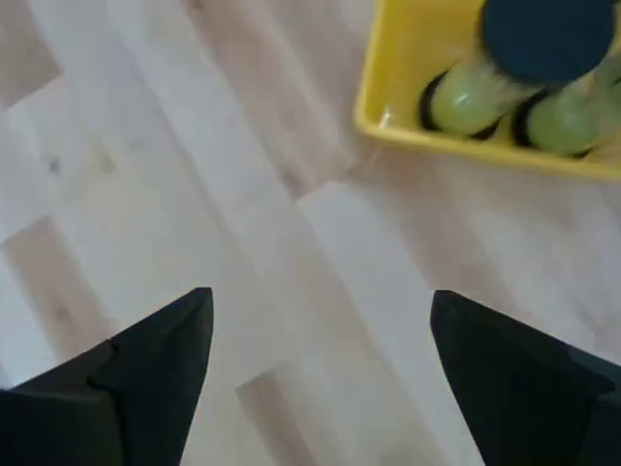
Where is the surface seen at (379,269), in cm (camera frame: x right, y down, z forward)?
(4.0, 2.2, 25.2)

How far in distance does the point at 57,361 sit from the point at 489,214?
0.908 ft

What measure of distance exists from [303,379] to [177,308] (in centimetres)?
17.6

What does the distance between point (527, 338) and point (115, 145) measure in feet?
0.824

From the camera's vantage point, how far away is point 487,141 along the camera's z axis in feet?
0.827

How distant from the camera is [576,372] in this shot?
6.7cm

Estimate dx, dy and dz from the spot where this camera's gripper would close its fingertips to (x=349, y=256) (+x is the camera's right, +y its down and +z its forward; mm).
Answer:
(19, -5, 143)

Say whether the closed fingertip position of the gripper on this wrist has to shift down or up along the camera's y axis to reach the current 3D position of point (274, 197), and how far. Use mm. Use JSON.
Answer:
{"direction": "up", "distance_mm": 41}

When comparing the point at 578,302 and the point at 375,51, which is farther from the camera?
the point at 578,302

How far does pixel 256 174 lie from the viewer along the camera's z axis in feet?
0.836

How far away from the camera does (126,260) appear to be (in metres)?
0.253

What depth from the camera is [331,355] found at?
0.818 ft

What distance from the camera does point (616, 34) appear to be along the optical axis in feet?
0.505

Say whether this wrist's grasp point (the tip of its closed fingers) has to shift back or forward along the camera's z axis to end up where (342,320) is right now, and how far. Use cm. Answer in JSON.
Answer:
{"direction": "forward", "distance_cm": 14.1}

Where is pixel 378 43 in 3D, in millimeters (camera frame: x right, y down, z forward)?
(32, -89, 200)

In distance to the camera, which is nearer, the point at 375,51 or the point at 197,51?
the point at 375,51

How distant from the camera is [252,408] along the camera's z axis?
24.8cm

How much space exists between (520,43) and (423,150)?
0.336 ft

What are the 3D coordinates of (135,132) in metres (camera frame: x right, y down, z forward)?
(-0.110, -0.063, 0.257)

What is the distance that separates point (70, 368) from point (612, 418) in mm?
77

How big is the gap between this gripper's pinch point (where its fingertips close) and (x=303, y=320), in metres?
0.145

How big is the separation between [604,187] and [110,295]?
0.300 m

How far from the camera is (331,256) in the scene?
0.252 meters

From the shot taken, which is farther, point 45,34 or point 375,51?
point 45,34

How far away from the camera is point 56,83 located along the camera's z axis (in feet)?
0.849
